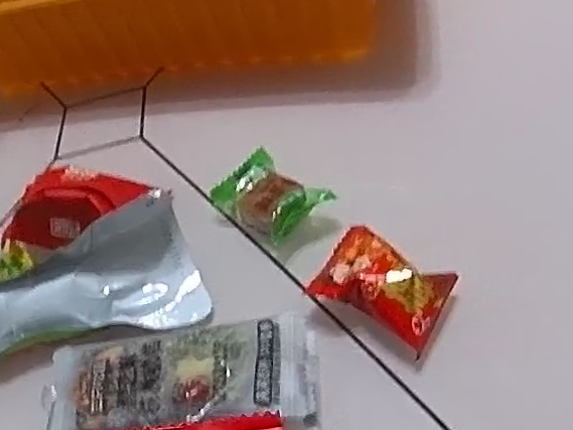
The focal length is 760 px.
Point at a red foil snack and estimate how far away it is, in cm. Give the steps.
Pixel: (367, 275)
Endpoints: (329, 258), (439, 316)
Span in the image = √((439 - 329)² + (316 - 258)²) = 124 px
Actual span ≈ 4.2 cm
Distance = focal length · actual span / span in the image = 760 · 4.2 / 124 = 25.7 cm
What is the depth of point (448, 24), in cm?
35.1
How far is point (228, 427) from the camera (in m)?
0.147
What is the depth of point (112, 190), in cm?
29.9
